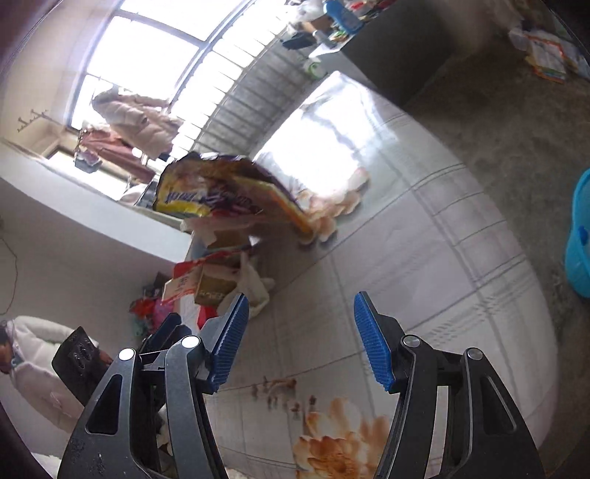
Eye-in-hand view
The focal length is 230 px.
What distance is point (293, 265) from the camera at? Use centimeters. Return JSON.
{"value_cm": 23.0}
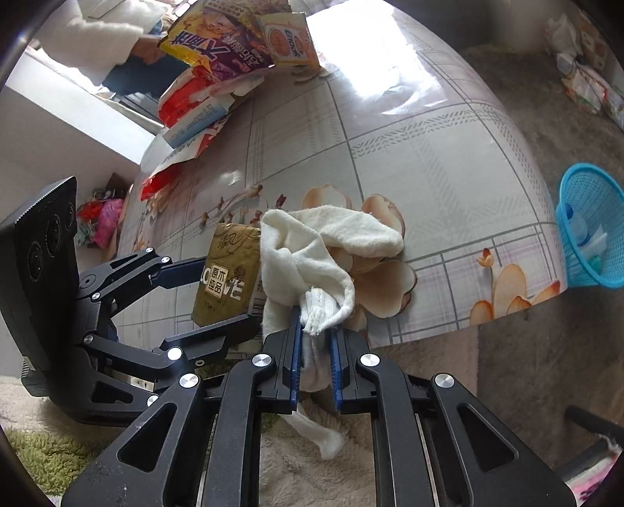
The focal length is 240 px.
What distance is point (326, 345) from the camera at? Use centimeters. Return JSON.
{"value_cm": 9.1}
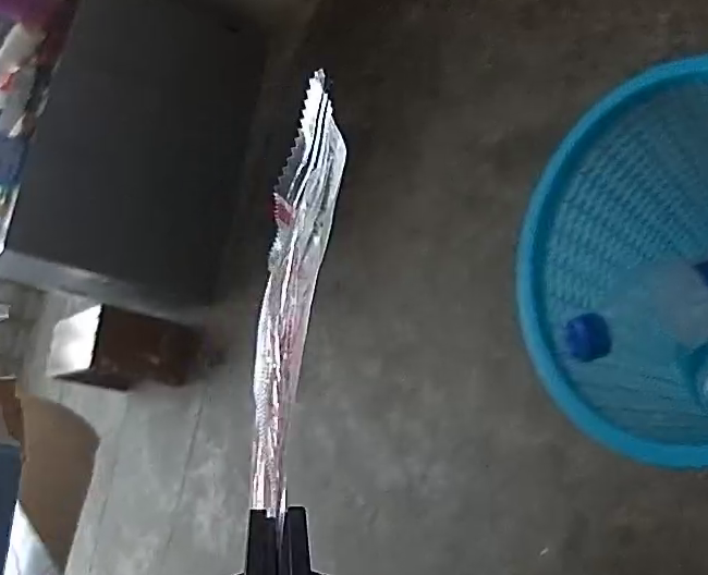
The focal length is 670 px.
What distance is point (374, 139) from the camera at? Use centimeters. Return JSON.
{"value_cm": 94.4}
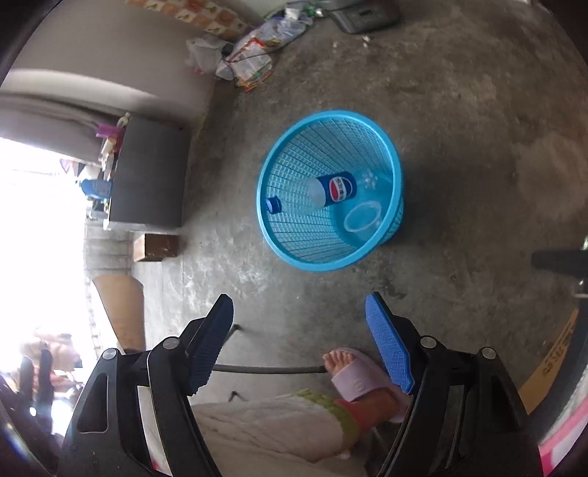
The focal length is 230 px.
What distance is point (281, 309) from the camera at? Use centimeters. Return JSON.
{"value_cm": 62.5}
